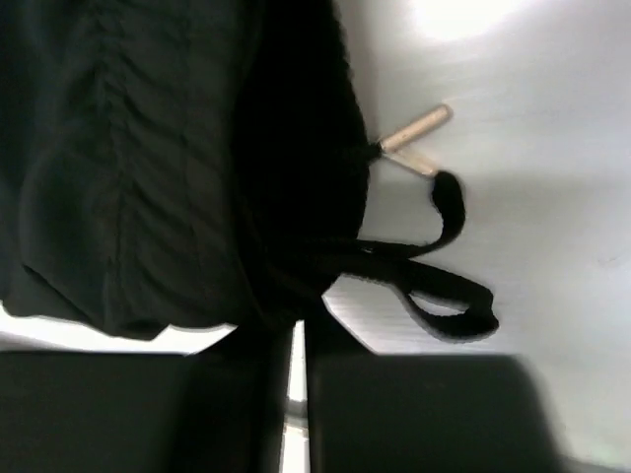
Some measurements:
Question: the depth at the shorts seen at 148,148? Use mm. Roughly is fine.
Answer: The shorts seen at 148,148 are at a depth of 93 millimeters.

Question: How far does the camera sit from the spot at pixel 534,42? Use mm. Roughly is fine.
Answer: The depth at the spot at pixel 534,42 is 90 millimeters.

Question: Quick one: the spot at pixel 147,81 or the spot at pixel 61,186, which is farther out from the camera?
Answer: Of the spot at pixel 61,186 and the spot at pixel 147,81, the one farther from the camera is the spot at pixel 61,186.

